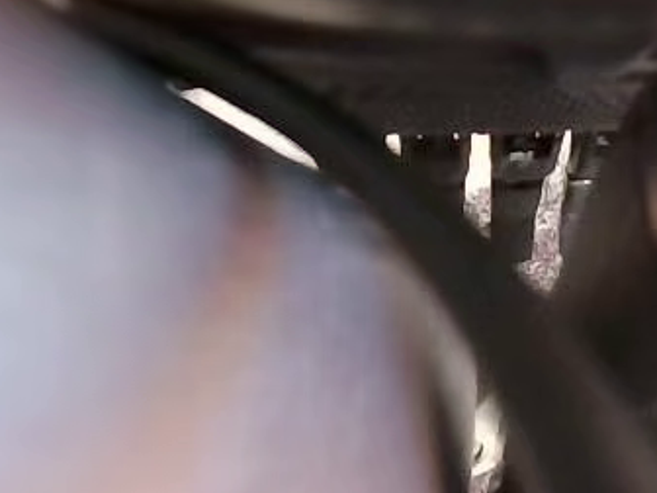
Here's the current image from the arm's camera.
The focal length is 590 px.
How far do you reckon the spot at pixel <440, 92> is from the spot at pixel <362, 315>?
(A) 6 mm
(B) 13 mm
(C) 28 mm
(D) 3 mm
C

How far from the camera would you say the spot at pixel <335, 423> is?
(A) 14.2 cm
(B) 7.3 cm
B

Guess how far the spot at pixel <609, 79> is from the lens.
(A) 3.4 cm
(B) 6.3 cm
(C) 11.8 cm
B

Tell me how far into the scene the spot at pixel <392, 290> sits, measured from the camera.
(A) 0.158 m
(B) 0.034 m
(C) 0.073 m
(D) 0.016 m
C

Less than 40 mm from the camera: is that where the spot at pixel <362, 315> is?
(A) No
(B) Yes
A

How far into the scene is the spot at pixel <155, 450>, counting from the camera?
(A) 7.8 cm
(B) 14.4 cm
A

